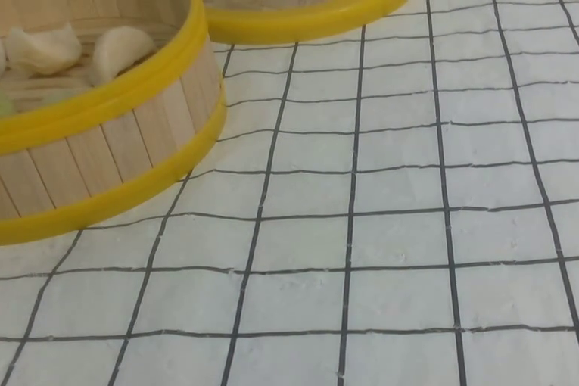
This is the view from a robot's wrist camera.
How far should the jaws open to grab the dumplings?
a: 2.7 centimeters b: 1.4 centimeters
=> a
Please tell me the depth of the dumplings as seen from the camera.
a: 68.2 centimeters b: 44.0 centimeters
=> b
What depth would a depth sensor at the camera report for the steamer?
a: 16.1 centimeters b: 35.3 centimeters
=> b
